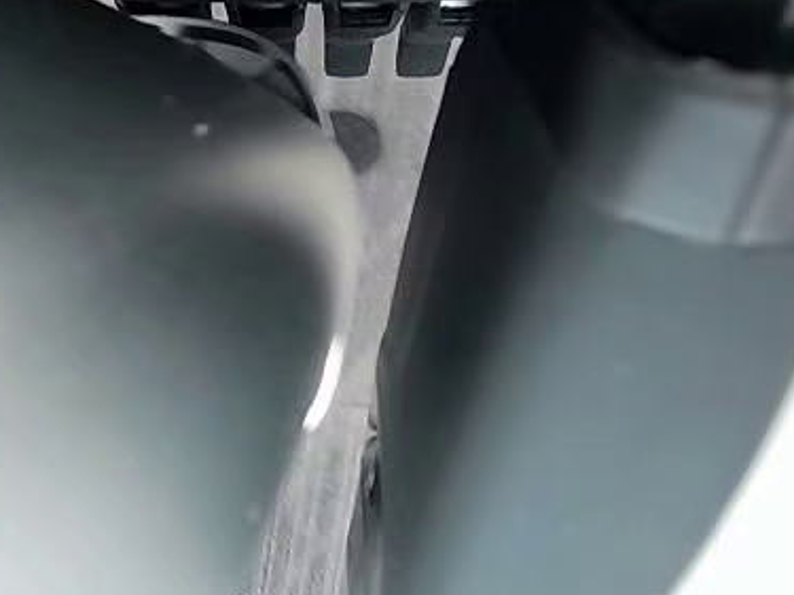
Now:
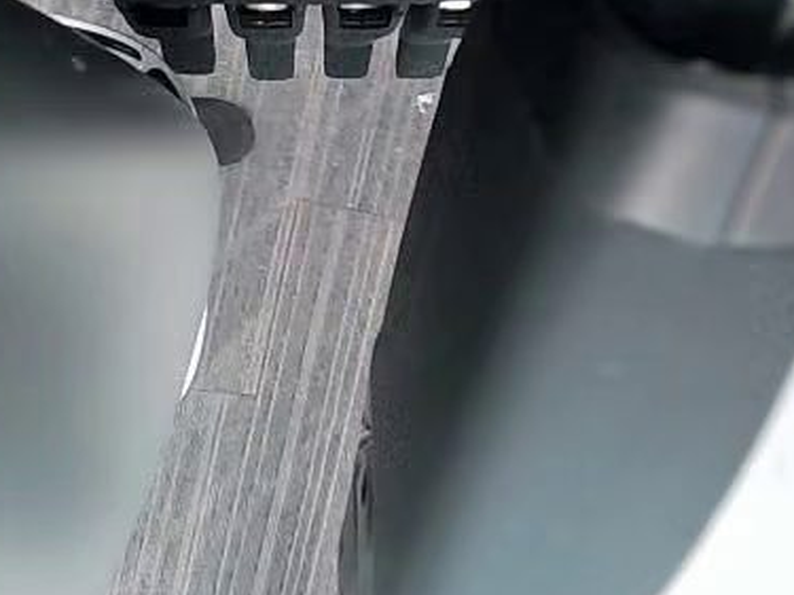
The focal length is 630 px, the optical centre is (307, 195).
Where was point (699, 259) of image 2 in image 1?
on the gripper
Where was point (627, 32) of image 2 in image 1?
on the gripper
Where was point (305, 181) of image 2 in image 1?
hidden
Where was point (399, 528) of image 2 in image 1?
on the gripper
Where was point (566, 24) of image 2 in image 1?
on the gripper
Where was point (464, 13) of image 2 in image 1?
on the gripper
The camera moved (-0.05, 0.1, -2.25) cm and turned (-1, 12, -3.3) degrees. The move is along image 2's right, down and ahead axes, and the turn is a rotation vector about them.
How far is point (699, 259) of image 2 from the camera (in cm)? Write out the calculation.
Match in image 1: it moves with the camera, so can't triangulate
Estimated depth ≈ 4.8 cm
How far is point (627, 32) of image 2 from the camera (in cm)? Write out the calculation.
Match in image 1: it moves with the camera, so can't triangulate
Estimated depth ≈ 4.7 cm
